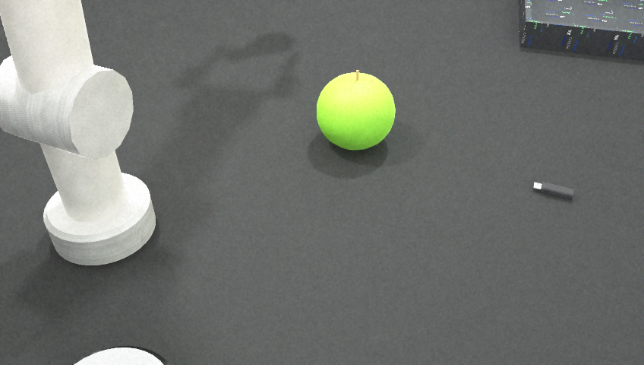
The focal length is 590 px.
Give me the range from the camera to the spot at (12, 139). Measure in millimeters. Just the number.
613
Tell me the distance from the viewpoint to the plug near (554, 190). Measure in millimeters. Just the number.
546
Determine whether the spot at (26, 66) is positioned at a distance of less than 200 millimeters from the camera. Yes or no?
no
